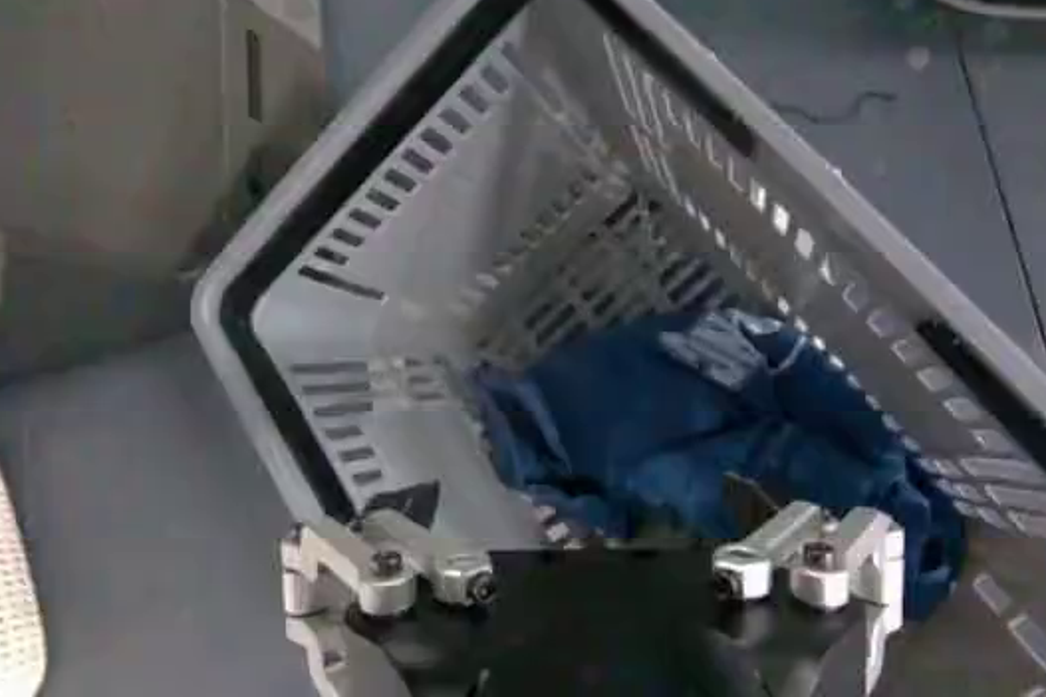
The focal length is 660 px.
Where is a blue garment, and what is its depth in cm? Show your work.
Position in the image: (681, 398)
Endpoints: (478, 370), (945, 496)
Span in pixels = √((945 - 478)² + (496 - 370)²) = 484 px
Real span ≈ 45.7 cm
Depth = focal length × real span / span in pixels = 660 × 45.7 / 484 = 62.3 cm
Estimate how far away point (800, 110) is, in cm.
64.2
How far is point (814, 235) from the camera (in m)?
0.359
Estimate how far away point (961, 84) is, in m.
0.593
